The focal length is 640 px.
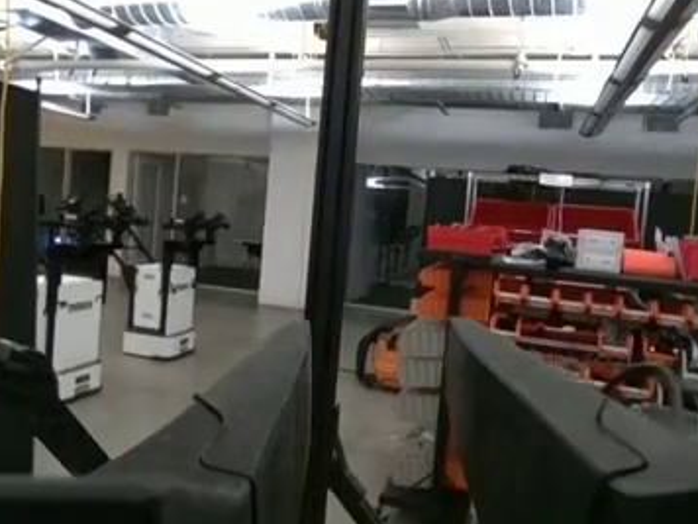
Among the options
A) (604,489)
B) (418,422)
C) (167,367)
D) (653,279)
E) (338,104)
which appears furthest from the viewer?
(167,367)

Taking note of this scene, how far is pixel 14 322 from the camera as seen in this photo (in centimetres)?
215.3

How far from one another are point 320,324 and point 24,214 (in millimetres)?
1815

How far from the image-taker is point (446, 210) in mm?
4438

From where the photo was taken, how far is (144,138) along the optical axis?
5228 millimetres

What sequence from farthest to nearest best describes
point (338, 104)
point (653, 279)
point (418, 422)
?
1. point (418, 422)
2. point (653, 279)
3. point (338, 104)

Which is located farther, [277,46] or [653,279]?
[277,46]

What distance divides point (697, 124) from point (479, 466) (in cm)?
531.8

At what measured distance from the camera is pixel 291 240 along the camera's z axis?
5.401 meters

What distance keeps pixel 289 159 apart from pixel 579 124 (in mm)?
2327

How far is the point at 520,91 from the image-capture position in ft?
15.255

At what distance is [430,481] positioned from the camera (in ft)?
9.059

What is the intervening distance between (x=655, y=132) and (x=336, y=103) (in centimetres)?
467.9

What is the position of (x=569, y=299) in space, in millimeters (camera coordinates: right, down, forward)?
(752, 125, 2221)

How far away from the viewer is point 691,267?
2073 millimetres

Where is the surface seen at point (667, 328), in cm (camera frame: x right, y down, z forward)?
(101.4, 21.0, 208.2)

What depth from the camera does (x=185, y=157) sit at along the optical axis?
5.318 metres

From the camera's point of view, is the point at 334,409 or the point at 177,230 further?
the point at 177,230

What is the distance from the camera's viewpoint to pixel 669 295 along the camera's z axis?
209.5 cm

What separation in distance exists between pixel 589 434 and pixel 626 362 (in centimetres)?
228.5

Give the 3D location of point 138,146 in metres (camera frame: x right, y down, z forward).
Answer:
(-1.787, -0.981, 5.222)

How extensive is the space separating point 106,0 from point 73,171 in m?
1.751

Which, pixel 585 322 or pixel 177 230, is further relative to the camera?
pixel 177 230
